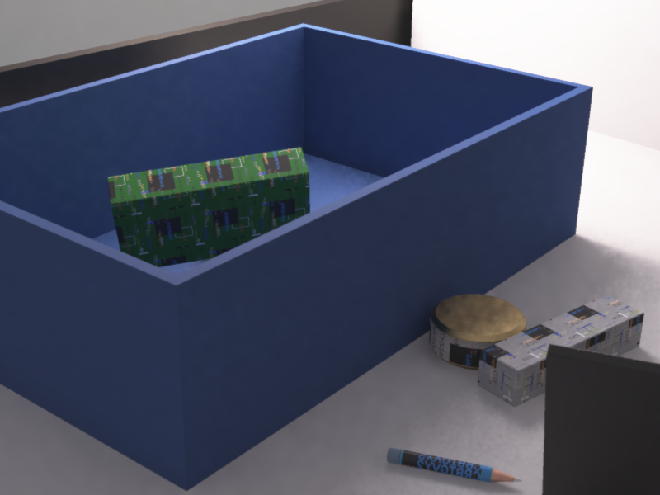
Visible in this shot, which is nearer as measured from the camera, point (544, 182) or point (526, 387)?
point (526, 387)

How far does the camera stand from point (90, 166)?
46.07 inches

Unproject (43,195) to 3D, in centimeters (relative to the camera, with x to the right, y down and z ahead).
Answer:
(-29.2, -5.3, 113.2)

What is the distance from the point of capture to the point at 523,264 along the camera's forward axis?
1.155 m

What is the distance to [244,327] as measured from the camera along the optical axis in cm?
81.4

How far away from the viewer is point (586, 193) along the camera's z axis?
4.417ft

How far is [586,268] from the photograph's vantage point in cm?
116.0

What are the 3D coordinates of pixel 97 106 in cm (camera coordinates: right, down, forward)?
(-24.1, -14.7, 115.5)

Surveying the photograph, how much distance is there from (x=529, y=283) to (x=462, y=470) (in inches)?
13.43

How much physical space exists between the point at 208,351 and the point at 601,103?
0.913 meters

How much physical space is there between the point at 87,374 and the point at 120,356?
0.053m

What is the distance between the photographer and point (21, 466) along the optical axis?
2.755 feet

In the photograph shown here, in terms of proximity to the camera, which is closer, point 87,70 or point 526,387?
point 526,387

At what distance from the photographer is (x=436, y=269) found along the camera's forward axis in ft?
3.323

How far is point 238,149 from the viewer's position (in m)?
1.348

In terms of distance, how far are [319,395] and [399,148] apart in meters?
0.498

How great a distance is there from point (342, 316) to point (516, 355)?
0.150 m

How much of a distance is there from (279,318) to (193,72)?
1.610 ft

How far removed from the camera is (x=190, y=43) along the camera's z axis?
1.460m

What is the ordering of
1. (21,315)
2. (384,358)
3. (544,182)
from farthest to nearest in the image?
(544,182)
(384,358)
(21,315)

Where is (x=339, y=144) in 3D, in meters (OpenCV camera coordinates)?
(0.012, -0.130, 1.405)

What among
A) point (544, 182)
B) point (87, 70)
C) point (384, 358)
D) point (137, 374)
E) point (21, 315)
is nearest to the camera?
point (137, 374)

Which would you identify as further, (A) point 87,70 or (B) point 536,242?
(A) point 87,70
